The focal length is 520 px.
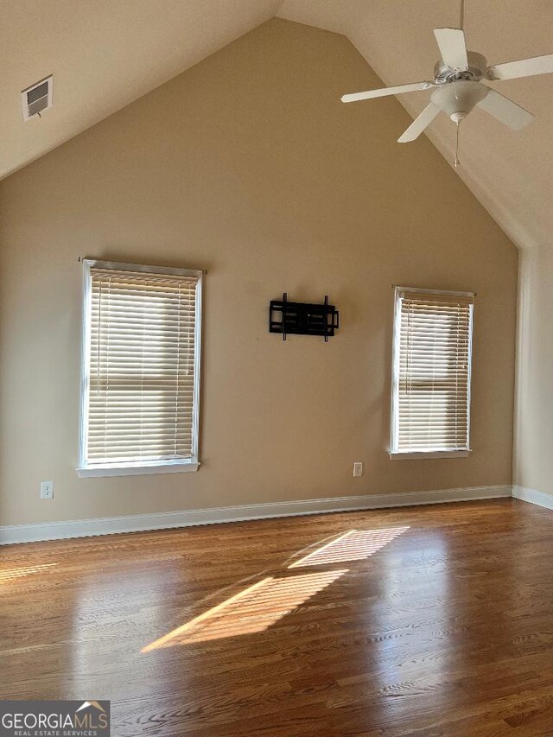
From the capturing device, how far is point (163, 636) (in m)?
2.66

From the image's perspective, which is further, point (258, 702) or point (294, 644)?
point (294, 644)

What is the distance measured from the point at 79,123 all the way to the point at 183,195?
0.93m

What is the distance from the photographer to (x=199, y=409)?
4449mm

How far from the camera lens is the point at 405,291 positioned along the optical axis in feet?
17.0

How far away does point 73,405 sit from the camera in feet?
13.4

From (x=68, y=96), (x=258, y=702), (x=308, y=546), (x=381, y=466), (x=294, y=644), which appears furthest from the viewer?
(x=381, y=466)

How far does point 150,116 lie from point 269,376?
7.78ft

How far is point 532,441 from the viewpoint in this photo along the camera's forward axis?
17.9ft

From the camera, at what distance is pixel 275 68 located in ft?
15.2

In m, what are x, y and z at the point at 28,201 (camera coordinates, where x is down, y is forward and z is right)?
(-1.25, 3.94, -1.86)

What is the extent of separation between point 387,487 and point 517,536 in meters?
1.24

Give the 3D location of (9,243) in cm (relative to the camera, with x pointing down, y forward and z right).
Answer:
(-93, 390, -199)

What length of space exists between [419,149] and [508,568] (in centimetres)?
392

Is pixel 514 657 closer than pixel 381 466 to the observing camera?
Yes

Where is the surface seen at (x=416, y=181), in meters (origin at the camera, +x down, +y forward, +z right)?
(-1.87, 5.24, 1.40)

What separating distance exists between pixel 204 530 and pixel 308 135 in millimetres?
3624

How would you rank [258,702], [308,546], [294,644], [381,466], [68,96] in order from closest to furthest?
[258,702] → [294,644] → [68,96] → [308,546] → [381,466]

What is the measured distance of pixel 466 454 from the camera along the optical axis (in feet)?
17.9

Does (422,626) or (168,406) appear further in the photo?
(168,406)

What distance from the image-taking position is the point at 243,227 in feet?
15.1

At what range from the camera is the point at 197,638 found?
8.72ft

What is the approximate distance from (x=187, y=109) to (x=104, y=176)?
930 mm
